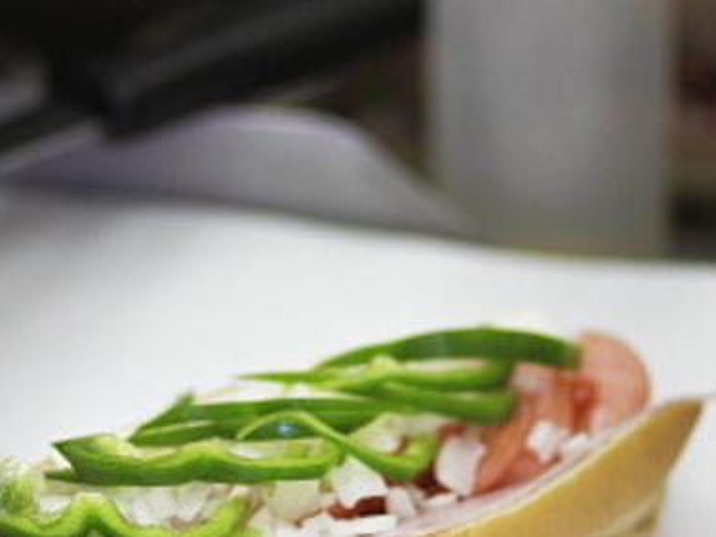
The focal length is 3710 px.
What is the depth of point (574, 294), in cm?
90.0
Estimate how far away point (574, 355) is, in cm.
81.5
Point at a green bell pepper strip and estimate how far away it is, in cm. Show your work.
Location: (185, 461)
Endpoints: (56, 446), (334, 465)
Apparent size = sqrt((334 - 56)**2 + (465 - 446)**2) = 279 px
True size ~ 5.7 cm
Depth = focal length * true size / apparent size = 3710 * 5.7 / 279 = 75.8 cm
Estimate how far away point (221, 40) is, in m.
0.929
